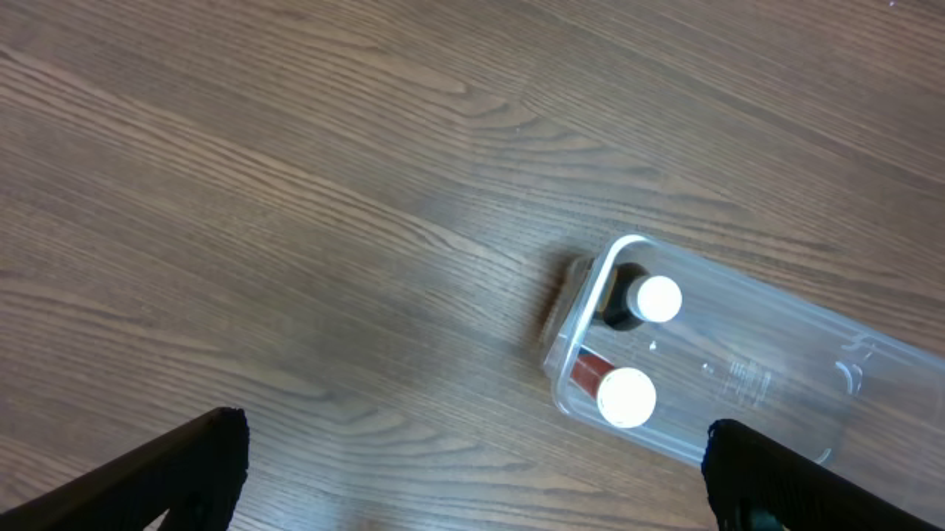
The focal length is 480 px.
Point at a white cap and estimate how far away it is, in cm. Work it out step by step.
Position in the image: (625, 391)
Opposite edges: (597, 397), (656, 397)
Span in pixels = 656 − 597 = 59 px
True span ≈ 3.5 cm
Distance from the camera = focal length × true span ÷ span in pixels = 480 × 3.5 ÷ 59 = 28.5 cm
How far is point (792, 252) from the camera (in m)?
0.440
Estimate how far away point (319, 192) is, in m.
0.397
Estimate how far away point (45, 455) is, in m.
0.373
